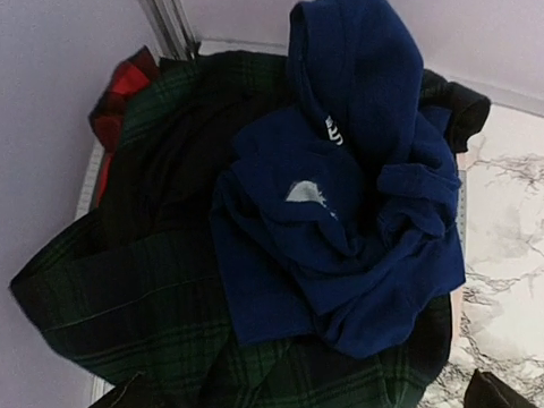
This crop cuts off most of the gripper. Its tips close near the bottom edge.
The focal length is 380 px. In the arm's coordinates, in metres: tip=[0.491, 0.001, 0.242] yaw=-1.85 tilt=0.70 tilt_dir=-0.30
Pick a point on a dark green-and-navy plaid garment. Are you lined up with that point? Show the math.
Dark green-and-navy plaid garment: pixel (139, 298)
Spot straight below the gripper: (306, 351)
Gap right in the picture ≈ -0.102 m
Gap up in the picture ≈ 0.029 m
Picture right, in the arm's axes = (cos(yaw), sin(yaw)) = (cos(-1.85), sin(-1.85)) = (-0.276, -0.961)
Picture up, in the arm's axes = (-sin(yaw), cos(yaw)) = (0.961, -0.276)
Move = gap right × picture right + gap up × picture up = -0.102 × (-0.276, -0.961) + 0.029 × (0.961, -0.276) = (0.056, 0.090) m
Goal = tip + move = (0.491, 0.001) + (0.056, 0.090) = (0.547, 0.091) m
Length of the move = √(0.056² + 0.090²) = 0.106 m
Lined up (within 0.02 m)? 0.106 ≥ 0.02, so no
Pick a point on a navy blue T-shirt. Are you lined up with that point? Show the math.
Navy blue T-shirt: pixel (343, 207)
Spot straight below the gripper: (306, 351)
Gap right in the picture ≈ 0.022 m
Gap up in the picture ≈ 0.082 m
Picture right, in the arm's axes = (cos(yaw), sin(yaw)) = (cos(-1.85), sin(-1.85)) = (-0.276, -0.961)
Picture up, in the arm's axes = (-sin(yaw), cos(yaw)) = (0.961, -0.276)
Move = gap right × picture right + gap up × picture up = 0.022 × (-0.276, -0.961) + 0.082 × (0.961, -0.276) = (0.073, -0.044) m
Goal = tip + move = (0.491, 0.001) + (0.073, -0.044) = (0.564, -0.043) m
Length of the move = √(0.073² + (-0.044)²) = 0.085 m
Lined up (within 0.02 m)? 0.085 ≥ 0.02, so no
